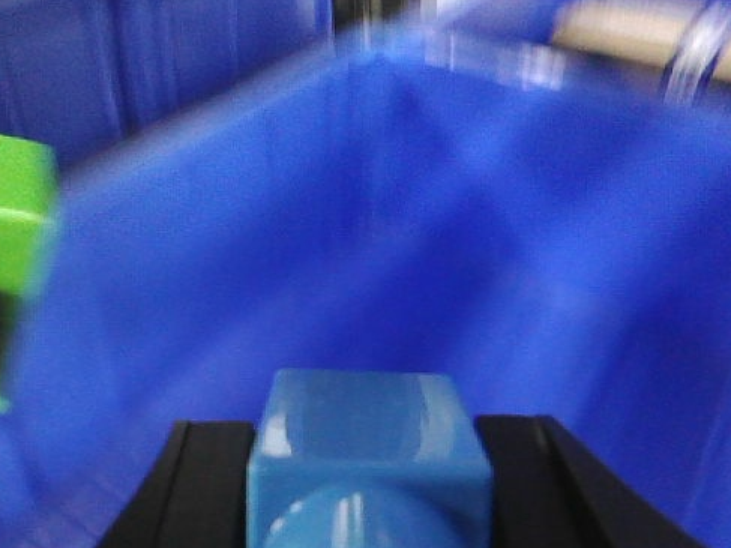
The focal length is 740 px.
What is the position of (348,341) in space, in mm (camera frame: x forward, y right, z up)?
(521, -12, -47)

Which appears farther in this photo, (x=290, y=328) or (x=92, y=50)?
(x=92, y=50)

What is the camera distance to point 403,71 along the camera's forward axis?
53.3cm

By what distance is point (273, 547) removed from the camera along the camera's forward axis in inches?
3.42

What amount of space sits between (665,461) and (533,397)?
0.085m

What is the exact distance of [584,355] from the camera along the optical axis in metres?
0.512

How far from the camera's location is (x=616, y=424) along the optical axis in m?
0.467

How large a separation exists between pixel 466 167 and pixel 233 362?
0.734ft

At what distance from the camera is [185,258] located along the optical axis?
1.405 ft

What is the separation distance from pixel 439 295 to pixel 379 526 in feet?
1.576

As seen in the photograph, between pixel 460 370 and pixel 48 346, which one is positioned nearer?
pixel 48 346

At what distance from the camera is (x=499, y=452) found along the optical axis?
0.339ft

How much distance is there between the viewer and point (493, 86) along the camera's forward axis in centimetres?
50.9

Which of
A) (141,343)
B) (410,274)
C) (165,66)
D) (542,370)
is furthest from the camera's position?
(165,66)

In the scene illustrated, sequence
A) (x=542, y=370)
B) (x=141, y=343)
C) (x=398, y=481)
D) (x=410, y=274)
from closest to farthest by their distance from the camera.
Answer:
(x=398, y=481)
(x=141, y=343)
(x=542, y=370)
(x=410, y=274)

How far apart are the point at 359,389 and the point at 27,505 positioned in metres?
0.345

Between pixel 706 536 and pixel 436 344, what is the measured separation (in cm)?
21.5

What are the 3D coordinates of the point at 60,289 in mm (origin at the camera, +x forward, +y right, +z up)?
(350, -143, -7)

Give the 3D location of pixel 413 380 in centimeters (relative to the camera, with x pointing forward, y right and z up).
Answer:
(11.2, 0.7, -1.6)

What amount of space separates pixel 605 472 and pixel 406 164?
50.2cm

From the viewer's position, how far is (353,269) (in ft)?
1.908

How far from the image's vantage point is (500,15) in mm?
725
